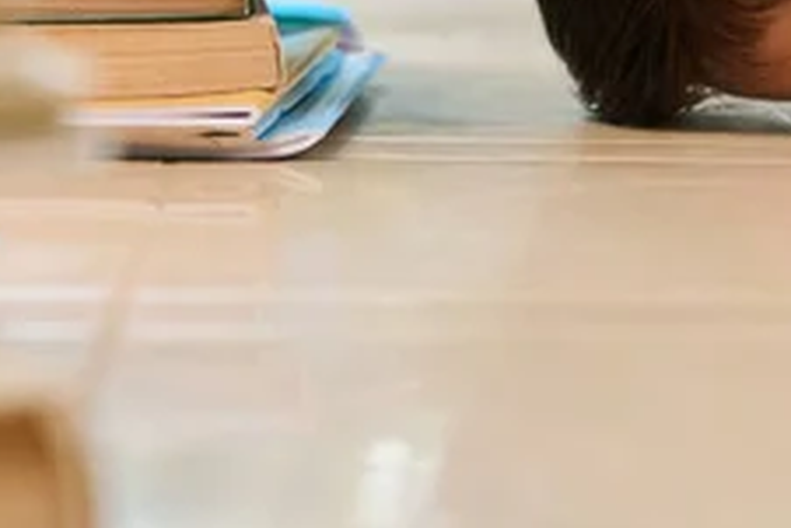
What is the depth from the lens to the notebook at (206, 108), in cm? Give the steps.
Edges: (79, 124), (337, 33)
Physical span across the view ≈ 7.2 cm
Apparent span = √((337 - 79)² + (124 - 33)²) = 274 px
Focal length ≈ 4450 px
Distance from the camera = focal length × physical span / apparent span = 4450 × 7.2 / 274 = 116.9 cm
